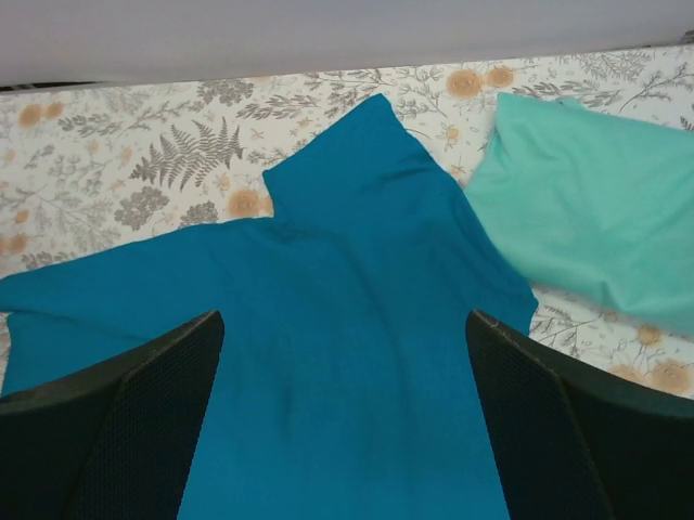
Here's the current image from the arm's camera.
I'd like to know which is nearer the camera: the point at (107, 351) or the point at (303, 441).
point at (303, 441)
Which is at a greater distance from the camera, the point at (117, 107) or the point at (368, 100)?
point at (117, 107)
What's the depth to the point at (105, 219), in centimeters? Leave out the unit.
53.6
So how far away from us is the point at (532, 76) in this picture, in centimeters? Leave out the unit.
47.4
Distance of the point at (477, 278) from the lens, in centimeters? Leave out the unit.
39.9
